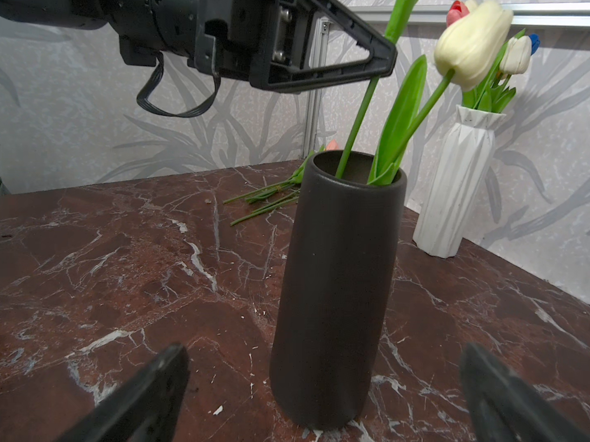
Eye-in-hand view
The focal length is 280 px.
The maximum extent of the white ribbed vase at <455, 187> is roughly 24 centimeters.
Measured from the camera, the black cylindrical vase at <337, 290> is 19 centimeters away.
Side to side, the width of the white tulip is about 3 centimeters.
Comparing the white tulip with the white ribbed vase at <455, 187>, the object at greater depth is the white ribbed vase.
